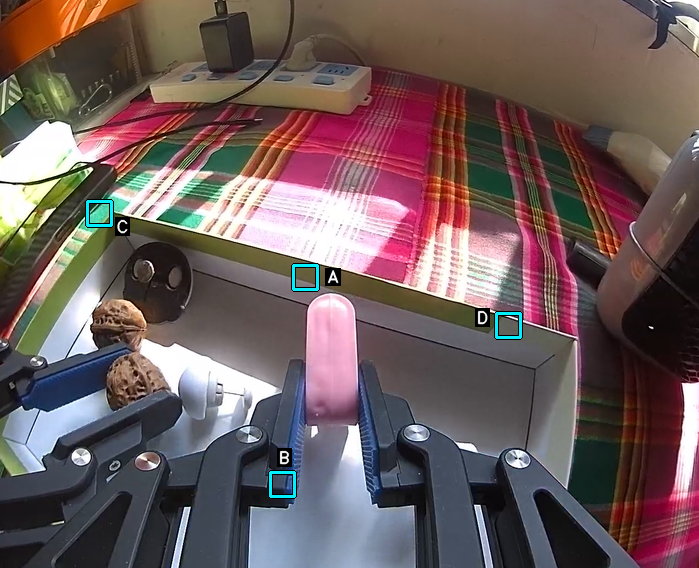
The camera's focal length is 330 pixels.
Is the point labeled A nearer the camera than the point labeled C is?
Yes.

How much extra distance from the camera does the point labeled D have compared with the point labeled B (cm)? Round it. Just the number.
6

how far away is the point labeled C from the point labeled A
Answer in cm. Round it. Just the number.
19

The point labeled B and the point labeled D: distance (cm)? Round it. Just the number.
10

